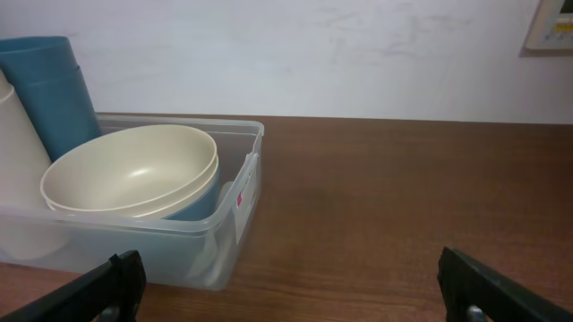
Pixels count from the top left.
the blue cup seen at (56, 102) along-axis offset from the fingertips	9 in
the container seen at (188, 249) forward distance from tips along the tool axis	4 in
L/R of the container seen at (188, 249) w.r.t. gripper	Left
required lateral move for the blue cup seen at (56, 102)	Left
